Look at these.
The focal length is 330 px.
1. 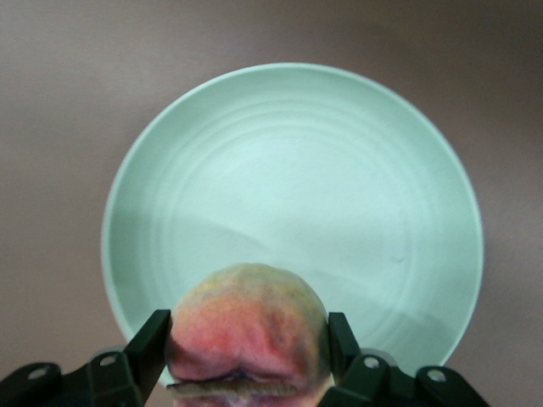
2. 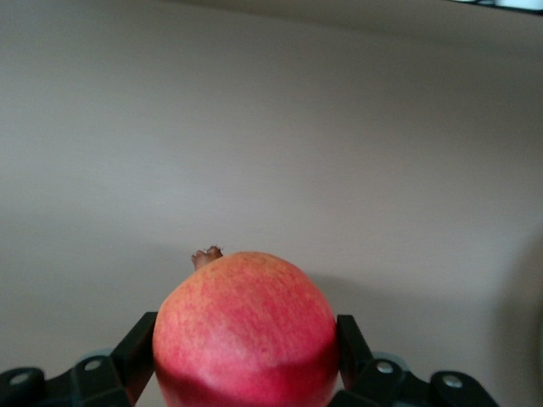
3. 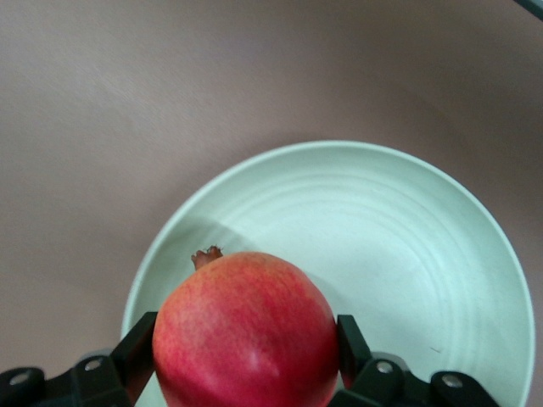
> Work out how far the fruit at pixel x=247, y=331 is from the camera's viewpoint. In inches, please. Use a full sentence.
From the lens, the fruit at pixel x=247, y=331 is about 4.5 inches away.
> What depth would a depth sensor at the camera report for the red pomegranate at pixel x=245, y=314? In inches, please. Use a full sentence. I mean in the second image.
The distance between the lens and the red pomegranate at pixel x=245, y=314 is 4.6 inches.
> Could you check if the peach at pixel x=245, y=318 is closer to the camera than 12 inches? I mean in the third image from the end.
Yep
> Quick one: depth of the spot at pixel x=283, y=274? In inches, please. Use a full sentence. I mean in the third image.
The photo places the spot at pixel x=283, y=274 at a depth of 5.3 inches.
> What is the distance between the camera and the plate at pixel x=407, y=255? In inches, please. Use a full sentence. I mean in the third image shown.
The range from the camera to the plate at pixel x=407, y=255 is 7.9 inches.
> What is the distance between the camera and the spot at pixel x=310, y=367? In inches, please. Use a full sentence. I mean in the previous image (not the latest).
The depth at the spot at pixel x=310, y=367 is 4.6 inches.
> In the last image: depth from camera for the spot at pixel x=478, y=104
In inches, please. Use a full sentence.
Relative to the camera, the spot at pixel x=478, y=104 sits at a depth of 8.1 inches.
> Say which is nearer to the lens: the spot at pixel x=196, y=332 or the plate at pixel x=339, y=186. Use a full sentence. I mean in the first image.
Of the spot at pixel x=196, y=332 and the plate at pixel x=339, y=186, the camera is closer to the spot at pixel x=196, y=332.
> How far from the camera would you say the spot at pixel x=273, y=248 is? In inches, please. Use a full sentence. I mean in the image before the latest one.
The photo places the spot at pixel x=273, y=248 at a depth of 10.0 inches.
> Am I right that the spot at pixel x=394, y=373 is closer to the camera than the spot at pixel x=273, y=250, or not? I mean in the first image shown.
Yep
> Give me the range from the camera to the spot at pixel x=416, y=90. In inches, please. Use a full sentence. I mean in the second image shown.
The spot at pixel x=416, y=90 lies at roughly 10.4 inches from the camera.
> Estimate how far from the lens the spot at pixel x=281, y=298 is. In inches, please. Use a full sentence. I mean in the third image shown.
The spot at pixel x=281, y=298 lies at roughly 4.9 inches from the camera.
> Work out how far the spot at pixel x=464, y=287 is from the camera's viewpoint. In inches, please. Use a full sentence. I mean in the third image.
From where the picture was taken, the spot at pixel x=464, y=287 is about 7.9 inches away.
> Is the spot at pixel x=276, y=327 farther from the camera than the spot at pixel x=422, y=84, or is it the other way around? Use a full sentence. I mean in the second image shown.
Between the spot at pixel x=276, y=327 and the spot at pixel x=422, y=84, the greater distance from the camera belongs to the spot at pixel x=422, y=84.
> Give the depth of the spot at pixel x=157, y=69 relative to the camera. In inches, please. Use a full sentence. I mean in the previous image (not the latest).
The spot at pixel x=157, y=69 appears at a camera distance of 10.9 inches.
